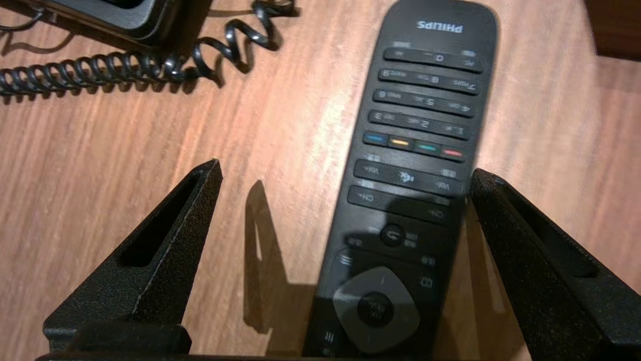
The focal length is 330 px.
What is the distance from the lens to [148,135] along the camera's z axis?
0.182 m

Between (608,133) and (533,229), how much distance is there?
0.254 ft

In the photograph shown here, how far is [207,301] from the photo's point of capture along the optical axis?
167 millimetres

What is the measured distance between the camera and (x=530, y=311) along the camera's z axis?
82 mm

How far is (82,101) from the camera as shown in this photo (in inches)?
7.52

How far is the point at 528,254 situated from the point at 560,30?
11.2 centimetres

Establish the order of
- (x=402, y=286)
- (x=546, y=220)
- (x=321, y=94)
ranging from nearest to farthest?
(x=546, y=220)
(x=402, y=286)
(x=321, y=94)

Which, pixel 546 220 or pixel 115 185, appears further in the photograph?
pixel 115 185

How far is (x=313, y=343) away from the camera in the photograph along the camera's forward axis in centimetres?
13.2

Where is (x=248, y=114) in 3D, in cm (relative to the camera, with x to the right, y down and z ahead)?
(-3.8, -3.6, 17.1)

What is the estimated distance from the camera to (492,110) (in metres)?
0.145

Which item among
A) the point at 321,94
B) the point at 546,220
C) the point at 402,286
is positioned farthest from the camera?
the point at 321,94

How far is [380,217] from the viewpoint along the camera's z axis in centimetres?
13.1

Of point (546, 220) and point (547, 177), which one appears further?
point (547, 177)

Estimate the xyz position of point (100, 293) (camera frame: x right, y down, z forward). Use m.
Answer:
(-0.047, 0.024, 0.069)

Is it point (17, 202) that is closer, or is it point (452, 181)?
point (452, 181)

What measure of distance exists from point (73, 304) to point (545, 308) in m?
0.105

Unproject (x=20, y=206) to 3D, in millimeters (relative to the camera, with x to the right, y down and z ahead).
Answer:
(-182, 14, 195)

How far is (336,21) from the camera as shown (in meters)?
0.165

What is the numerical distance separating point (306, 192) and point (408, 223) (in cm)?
5.5

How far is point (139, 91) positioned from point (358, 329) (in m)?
0.171

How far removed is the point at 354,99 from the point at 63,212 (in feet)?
0.590

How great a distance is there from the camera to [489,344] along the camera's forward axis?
0.436 feet
